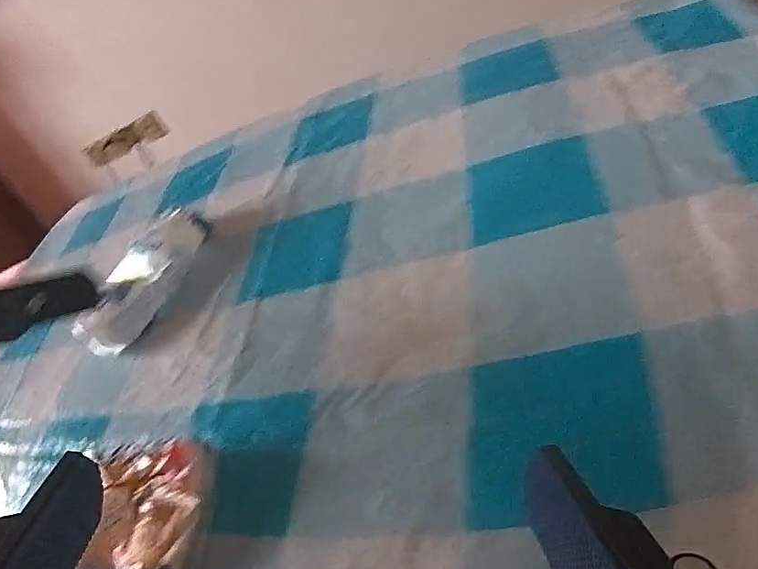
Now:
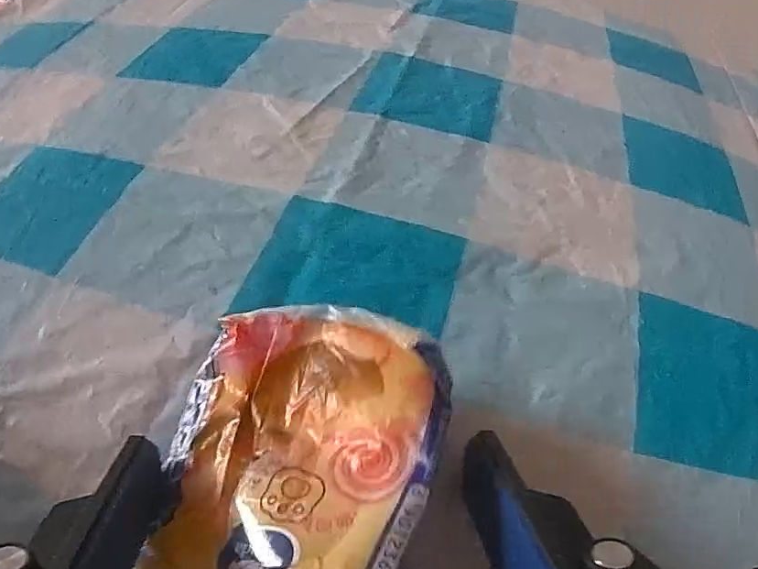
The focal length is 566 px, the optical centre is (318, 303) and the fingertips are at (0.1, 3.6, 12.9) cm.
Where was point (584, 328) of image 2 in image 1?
[415, 430]
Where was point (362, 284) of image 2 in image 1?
[243, 461]
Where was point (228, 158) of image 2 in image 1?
[158, 390]
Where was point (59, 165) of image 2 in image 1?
[65, 434]
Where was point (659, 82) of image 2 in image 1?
[511, 97]
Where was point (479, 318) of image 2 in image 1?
[325, 458]
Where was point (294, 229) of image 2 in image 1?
[199, 435]
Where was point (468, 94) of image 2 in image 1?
[324, 235]
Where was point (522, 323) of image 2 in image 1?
[359, 450]
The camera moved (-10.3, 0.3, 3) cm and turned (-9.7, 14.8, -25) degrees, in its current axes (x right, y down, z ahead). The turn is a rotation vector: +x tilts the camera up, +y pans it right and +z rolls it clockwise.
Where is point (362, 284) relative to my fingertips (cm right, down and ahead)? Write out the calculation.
Same point in image 1: (243, 461)
Lens distortion: small
Without the rotation = (243, 461) rotated by (9.7, -14.8, 25) degrees = (50, 291)
Parallax in x = 50 − 362 = -312 px
Pixels from centre = 50 − 318 = -268 px
Depth = (focal length × move right − pixels from centre × move ahead) ÷ parallax = (566 × (-10.3) − (-268) × 3) ÷ (-312) = (-5829.8 − (-804)) ÷ (-312) = -5025.8 ÷ (-312) = 16.1 cm
Right of the camera = (x − centre x) × depth ÷ focal length = (362 − 318) × 16.1 ÷ 566 = 1.3 cm
Down from the camera = (y − centre y) × depth ÷ focal length = (284 − 303) × 16.1 ÷ 566 = -0.5 cm
Offset = (right, down, depth) − fingertips = (1.3, -0.5, 16.1) − (0.1, 3.6, 12.9) = (1.2, -4.1, 3.2) cm
If I closed now, would that point be between the fingertips? no
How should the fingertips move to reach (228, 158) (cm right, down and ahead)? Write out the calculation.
Same point in image 1: (158, 390)
Lens distortion: small
Without the rotation = (158, 390) rotated by (9.7, -14.8, 25) degrees = (-16, 182)
Parallax in x = -16 − 228 = -244 px
Pixels from centre = -16 − 318 = -334 px
Depth = (focal length × move right − pixels from centre × move ahead) ÷ parallax = (566 × (-10.3) − (-334) × 3) ÷ (-244) = (-5829.8 − (-1002)) ÷ (-244) = -4827.8 ÷ (-244) = 19.8 cm
Right of the camera ≈ -3.3 cm
Down from the camera ≈ -5.2 cm
Offset = (right, down, depth) − fingertips = (-3.3, -5.2, 19.8) − (0.1, 3.6, 12.9) = (-3.4, -8.8, 6.9) cm
If I closed now, would that point be between the fingertips? no
